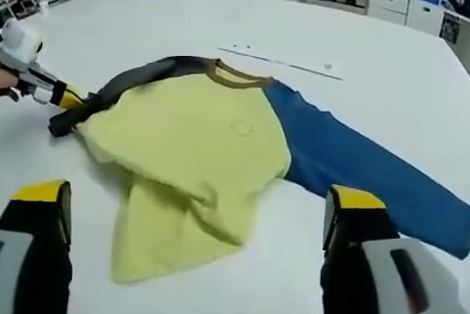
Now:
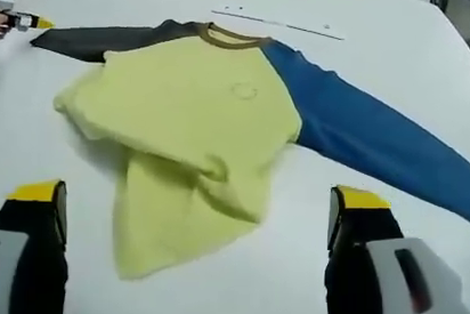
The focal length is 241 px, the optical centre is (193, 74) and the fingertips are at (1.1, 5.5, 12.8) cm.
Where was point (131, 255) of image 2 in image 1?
[127, 264]
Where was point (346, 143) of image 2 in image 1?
[332, 179]
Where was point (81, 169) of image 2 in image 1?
[90, 186]
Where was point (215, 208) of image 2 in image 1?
[203, 230]
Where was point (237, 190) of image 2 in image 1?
[224, 216]
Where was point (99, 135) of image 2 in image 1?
[108, 159]
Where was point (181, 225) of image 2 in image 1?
[173, 242]
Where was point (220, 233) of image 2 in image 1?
[206, 252]
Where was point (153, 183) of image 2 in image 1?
[152, 203]
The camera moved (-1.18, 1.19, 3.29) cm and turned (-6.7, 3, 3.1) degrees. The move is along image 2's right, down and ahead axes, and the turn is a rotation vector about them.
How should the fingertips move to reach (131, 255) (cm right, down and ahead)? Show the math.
In image 1: (127, 264)
Lens distortion: too large to triangulate
Depth ≈ 15.3 cm
Right of the camera ≈ -5.1 cm
Down from the camera ≈ 15.0 cm
From the fingertips = (right, down, depth) - fingertips = (-5.1, 15.0, 15.3) - (1.1, 5.5, 12.8) = (-6.2, 9.5, 2.5) cm
Is that point where the fingertips would close? no
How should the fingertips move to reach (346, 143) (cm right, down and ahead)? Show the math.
In image 1: (332, 179)
Lens distortion: significant, but it mostly cancels in the depth
Corrected for the turn = (332, 179) rotated by (6.7, -3, -3.1) degrees = (315, 138)
Shift in x = 315 - 346 = -31 px
Pixels from centre = 315 - 193 = 122 px
Depth = (focal length · move right - pixels from centre · move ahead) / shift = (241 · (-1.18) - 122 · 3.29) / (-31) = (-284.38 - 401.38) / (-31) = -685.76 / (-31) = 22.1 cm
Right of the camera ≈ 16.9 cm
Down from the camera ≈ 7.7 cm
From the fingertips = (right, down, depth) - fingertips = (16.9, 7.7, 22.1) - (1.1, 5.5, 12.8) = (15.8, 2.2, 9.3) cm
Is that point where the fingertips would close? no
